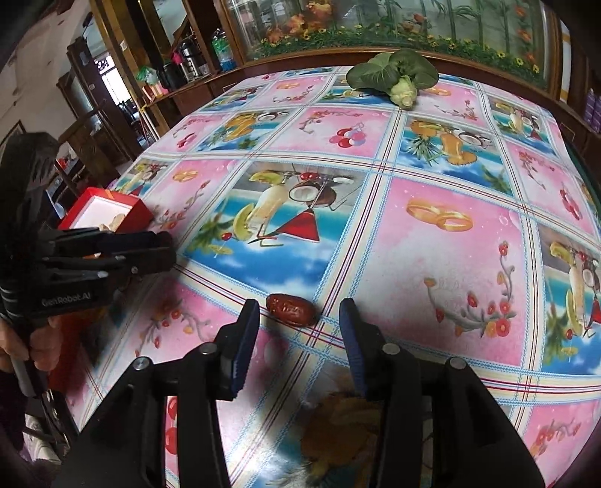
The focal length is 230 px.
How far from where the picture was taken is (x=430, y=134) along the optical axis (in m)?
0.200

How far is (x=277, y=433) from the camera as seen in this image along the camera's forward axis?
0.088 metres

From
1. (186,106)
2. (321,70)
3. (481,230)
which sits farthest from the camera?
(186,106)

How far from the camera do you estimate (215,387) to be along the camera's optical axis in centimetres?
6.4

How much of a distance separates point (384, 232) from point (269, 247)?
0.078m

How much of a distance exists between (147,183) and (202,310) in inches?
9.97

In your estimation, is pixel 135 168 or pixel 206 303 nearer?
pixel 206 303

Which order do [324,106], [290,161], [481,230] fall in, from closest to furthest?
[481,230] < [290,161] < [324,106]

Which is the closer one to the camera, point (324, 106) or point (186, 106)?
point (324, 106)

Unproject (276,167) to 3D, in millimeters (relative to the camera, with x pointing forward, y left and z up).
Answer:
(211, 21, 76)

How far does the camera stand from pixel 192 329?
133mm

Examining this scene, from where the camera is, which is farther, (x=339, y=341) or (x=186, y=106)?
(x=186, y=106)

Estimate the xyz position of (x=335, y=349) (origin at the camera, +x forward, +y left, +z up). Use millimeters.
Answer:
(110, -19, -52)

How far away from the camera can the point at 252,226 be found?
173mm

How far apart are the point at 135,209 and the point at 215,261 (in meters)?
0.125

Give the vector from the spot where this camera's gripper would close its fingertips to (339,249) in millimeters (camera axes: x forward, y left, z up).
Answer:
(15, -25, 36)

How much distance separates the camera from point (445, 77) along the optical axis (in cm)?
26.2

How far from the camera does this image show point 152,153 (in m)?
0.333

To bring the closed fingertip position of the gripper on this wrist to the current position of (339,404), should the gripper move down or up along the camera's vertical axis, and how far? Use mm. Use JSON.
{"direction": "down", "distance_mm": 40}

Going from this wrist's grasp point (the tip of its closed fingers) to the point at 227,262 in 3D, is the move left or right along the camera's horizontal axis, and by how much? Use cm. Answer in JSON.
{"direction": "left", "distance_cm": 5.1}

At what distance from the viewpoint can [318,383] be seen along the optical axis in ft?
0.332

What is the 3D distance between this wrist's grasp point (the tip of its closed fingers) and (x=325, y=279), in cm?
2.4

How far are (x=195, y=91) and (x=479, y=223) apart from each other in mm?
1578

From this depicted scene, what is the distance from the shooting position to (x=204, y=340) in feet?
0.417

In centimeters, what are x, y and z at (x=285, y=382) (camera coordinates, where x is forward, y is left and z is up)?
(10.5, 0.6, -6.9)

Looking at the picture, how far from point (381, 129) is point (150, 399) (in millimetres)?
280

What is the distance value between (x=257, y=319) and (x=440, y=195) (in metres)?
0.155
